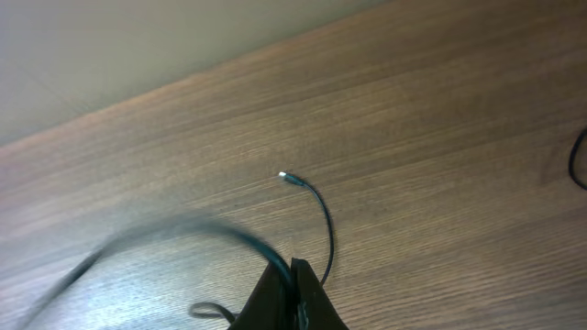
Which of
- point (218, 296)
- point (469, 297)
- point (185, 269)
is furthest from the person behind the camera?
point (185, 269)

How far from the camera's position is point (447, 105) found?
0.33m

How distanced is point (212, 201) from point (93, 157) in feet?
0.69

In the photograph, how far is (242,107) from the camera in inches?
15.48

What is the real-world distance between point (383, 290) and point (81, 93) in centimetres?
48.8

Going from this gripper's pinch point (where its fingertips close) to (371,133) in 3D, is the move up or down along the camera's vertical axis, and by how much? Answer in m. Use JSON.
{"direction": "up", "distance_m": 0.069}

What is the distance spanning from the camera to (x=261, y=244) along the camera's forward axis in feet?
0.98

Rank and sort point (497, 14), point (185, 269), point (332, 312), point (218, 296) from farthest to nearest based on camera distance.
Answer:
point (497, 14) → point (185, 269) → point (218, 296) → point (332, 312)

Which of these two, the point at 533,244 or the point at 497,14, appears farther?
the point at 497,14

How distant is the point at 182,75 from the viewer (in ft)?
1.48

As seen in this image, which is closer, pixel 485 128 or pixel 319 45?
pixel 485 128

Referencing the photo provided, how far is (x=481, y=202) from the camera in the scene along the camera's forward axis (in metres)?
0.27

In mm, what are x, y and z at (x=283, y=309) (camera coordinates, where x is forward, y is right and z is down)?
(67, -2, 33)

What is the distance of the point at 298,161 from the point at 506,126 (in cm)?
21.6

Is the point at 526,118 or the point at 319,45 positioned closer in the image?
the point at 526,118

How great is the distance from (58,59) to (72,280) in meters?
0.29

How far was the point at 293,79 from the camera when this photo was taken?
0.40 metres

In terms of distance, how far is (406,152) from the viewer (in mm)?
311

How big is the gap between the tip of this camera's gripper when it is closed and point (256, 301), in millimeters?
31

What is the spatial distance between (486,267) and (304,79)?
0.29 m

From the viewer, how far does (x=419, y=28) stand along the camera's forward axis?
0.39m

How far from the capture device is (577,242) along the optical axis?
24.0 cm

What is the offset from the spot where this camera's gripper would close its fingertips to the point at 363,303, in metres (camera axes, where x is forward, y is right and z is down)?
(0.159, 0.063, 0.085)

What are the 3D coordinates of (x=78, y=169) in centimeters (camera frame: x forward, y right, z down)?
(40.9, -29.4, 0.7)

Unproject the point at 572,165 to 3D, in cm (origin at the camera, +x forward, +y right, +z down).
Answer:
(26.8, 25.6, 0.1)

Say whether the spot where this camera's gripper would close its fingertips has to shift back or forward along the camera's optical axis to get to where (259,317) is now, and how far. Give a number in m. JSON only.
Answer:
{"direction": "back", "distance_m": 0.036}

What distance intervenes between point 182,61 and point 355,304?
1.294ft
